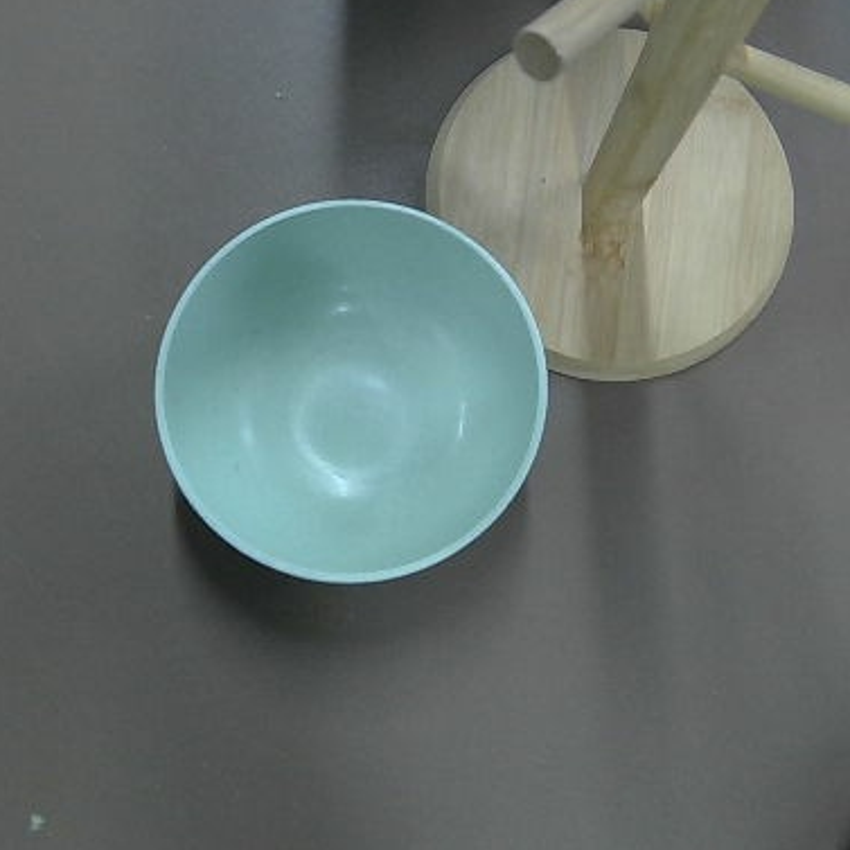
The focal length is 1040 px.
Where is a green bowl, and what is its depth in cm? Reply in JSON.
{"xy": [352, 386], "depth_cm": 40.6}
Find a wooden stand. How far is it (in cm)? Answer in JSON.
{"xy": [627, 183], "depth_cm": 37.9}
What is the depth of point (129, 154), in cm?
43.4
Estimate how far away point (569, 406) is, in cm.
41.5
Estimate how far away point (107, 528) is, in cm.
40.1
